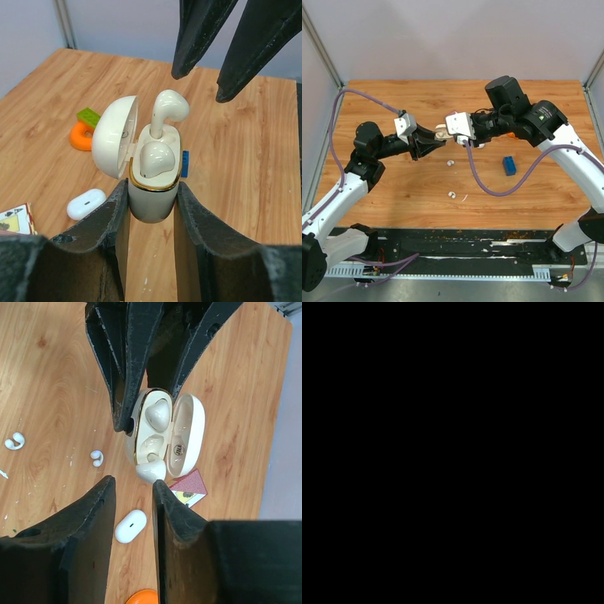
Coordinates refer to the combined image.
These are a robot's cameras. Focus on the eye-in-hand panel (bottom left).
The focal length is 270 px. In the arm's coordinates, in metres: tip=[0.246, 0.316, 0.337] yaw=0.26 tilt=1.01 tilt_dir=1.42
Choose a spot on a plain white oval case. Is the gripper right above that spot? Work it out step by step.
Plain white oval case: pixel (130, 526)
Spot straight below the gripper: (33, 465)
Error right in the image ≈ 0.158 m
Error up in the image ≈ -0.113 m
Image right, in the arm's axes = (cos(yaw), sin(yaw)) = (cos(0.26), sin(0.26)) = (0.966, 0.257)
Image up, in the arm's axes = (-sin(yaw), cos(yaw)) = (-0.257, 0.966)
Move = error right × image right + error up × image up = 0.158 × (0.966, 0.257) + (-0.113) × (-0.257, 0.966) = (0.182, -0.069) m
Goal = tip + move = (0.246, 0.316) + (0.182, -0.069) = (0.428, 0.247) m
Distance to move = √(0.182² + (-0.069)²) = 0.195 m
Lined up (within 0.02 m)? 0.195 ≥ 0.02, so no
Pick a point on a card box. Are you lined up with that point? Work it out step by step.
Card box: pixel (188, 486)
Spot straight below the gripper: (33, 465)
Error right in the image ≈ 0.289 m
Error up in the image ≈ -0.049 m
Image right, in the arm's axes = (cos(yaw), sin(yaw)) = (cos(0.26), sin(0.26)) = (0.966, 0.257)
Image up, in the arm's axes = (-sin(yaw), cos(yaw)) = (-0.257, 0.966)
Move = error right × image right + error up × image up = 0.289 × (0.966, 0.257) + (-0.049) × (-0.257, 0.966) = (0.292, 0.027) m
Goal = tip + move = (0.246, 0.316) + (0.292, 0.027) = (0.538, 0.343) m
Distance to move = √(0.292² + 0.027²) = 0.293 m
Lined up (within 0.02 m)? 0.293 ≥ 0.02, so no
